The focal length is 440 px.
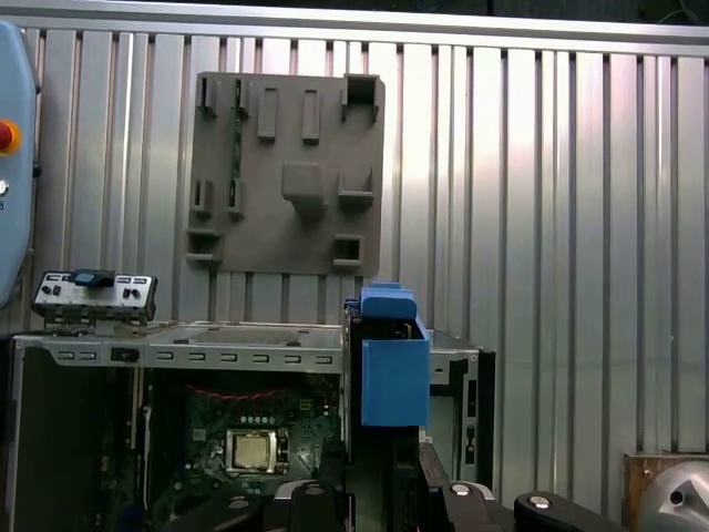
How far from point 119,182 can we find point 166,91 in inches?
4.46

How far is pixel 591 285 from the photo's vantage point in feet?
1.602

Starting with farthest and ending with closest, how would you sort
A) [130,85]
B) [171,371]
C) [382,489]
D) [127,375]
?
1. [130,85]
2. [127,375]
3. [171,371]
4. [382,489]

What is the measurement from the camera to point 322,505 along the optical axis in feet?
0.331

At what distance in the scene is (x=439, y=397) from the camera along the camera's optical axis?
317mm

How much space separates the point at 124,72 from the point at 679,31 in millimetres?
635

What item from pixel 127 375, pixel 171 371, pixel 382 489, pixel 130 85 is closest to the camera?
pixel 382 489

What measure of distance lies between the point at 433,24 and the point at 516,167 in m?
0.188

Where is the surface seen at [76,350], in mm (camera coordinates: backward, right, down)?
(-300, -192, 55)

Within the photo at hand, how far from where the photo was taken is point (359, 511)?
130 mm

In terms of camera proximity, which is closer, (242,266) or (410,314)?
(410,314)

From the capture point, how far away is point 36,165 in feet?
1.466

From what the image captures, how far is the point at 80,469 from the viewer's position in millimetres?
412

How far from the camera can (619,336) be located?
48.7 cm

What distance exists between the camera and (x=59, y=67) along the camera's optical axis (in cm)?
47.7

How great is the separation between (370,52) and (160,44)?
0.235m

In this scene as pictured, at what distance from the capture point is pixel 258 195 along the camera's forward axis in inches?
18.54

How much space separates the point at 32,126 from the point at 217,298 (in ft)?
0.823

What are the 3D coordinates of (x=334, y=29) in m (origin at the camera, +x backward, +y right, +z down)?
(-0.490, -0.023, -0.273)

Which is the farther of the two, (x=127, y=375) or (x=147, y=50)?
(x=147, y=50)

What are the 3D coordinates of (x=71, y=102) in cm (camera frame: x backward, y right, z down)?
(-47.6, -31.2, -18.6)

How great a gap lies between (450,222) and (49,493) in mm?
451
